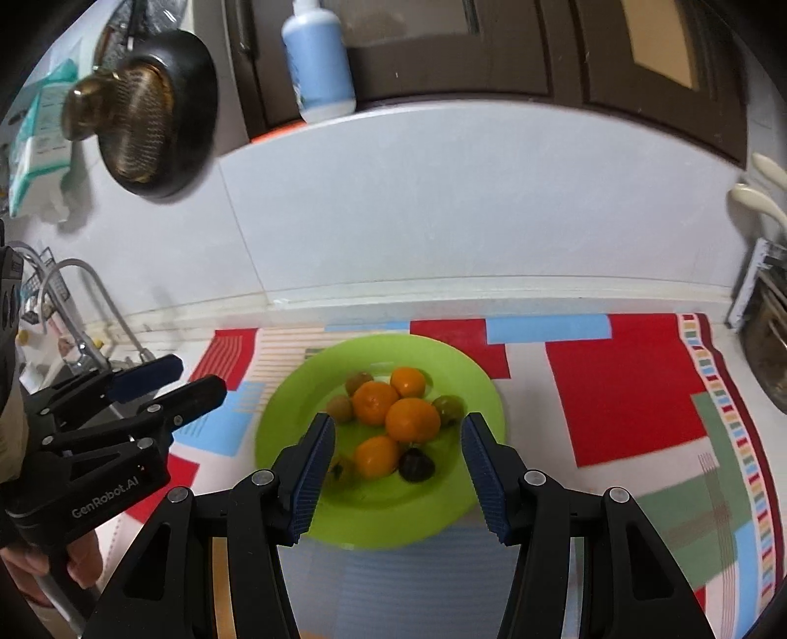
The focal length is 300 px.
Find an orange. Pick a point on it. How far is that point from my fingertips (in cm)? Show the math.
Where the fingertips would meet: pixel (400, 421), depth ≈ 12.9 cm
Orange: pixel (373, 400), depth ≈ 24.5 cm
Forward = object depth - fingertip depth = 24.5 - 12.9 = 11.6 cm
Right of the fingertips ≈ -2.2 cm
Down from the fingertips ≈ 1.5 cm
Straight-line distance = √(forward² + right² + down²) = √(11.6² + (-2.2)² + 1.5²) = 11.9 cm
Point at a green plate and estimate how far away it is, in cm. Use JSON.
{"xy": [389, 511], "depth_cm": 19.3}
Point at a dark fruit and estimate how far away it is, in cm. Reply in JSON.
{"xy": [416, 467], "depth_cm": 20.4}
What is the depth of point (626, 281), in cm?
28.9
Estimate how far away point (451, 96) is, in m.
0.244
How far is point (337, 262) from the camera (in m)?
0.328
